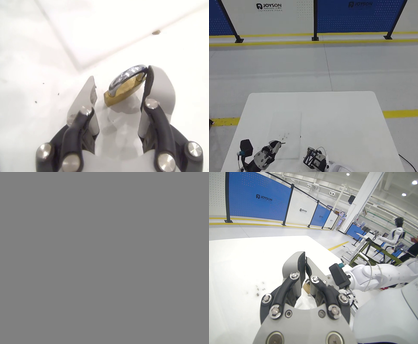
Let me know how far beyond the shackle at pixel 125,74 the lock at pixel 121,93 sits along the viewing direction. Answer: The depth of the lock at pixel 121,93 exceeds that of the shackle at pixel 125,74 by 2.5cm.
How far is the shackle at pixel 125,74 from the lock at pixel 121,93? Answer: Measured point to point, the shackle at pixel 125,74 and the lock at pixel 121,93 are 3.1cm apart.
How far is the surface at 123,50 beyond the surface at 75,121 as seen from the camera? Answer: Along the optical axis, the surface at 123,50 lies beyond the surface at 75,121 by 8.8cm.
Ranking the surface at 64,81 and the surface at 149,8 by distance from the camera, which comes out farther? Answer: Ranking the surface at 64,81 and the surface at 149,8 by depth, the farther comes out as the surface at 149,8.
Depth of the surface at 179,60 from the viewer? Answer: The surface at 179,60 sits 16.1cm from the camera.
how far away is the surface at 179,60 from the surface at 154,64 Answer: The estimated distance from the surface at 179,60 to the surface at 154,64 is 4.0cm.
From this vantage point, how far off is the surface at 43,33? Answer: The surface at 43,33 has a depth from the camera of 17.6cm.
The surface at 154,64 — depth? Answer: The distance between the camera and the surface at 154,64 comes out to 16.0cm.
